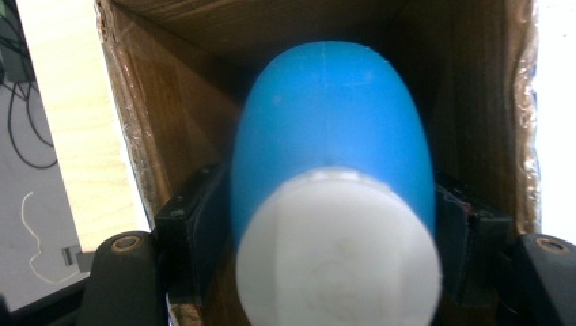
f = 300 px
### what's the real distance the white cap at (338,250) to the spot at (98,140)
[centimetres]
30.6 centimeters

### what's the real distance the spot at (49,30) to the spot at (448,75)
[centimetres]
34.2 centimeters

### what's the real distance the spot at (209,12) to the spot at (487,106)
[centimetres]
7.9 centimeters

### what's the real distance the spot at (50,182) to the spot at (52,72)
[centimetres]
109.5 centimeters

### Farther one, the spot at (448,75) or the white cap at (338,250)?
the spot at (448,75)

### Looking at this photo, is the spot at (487,106) or the spot at (50,182) farther from where the picture was taken?
the spot at (50,182)

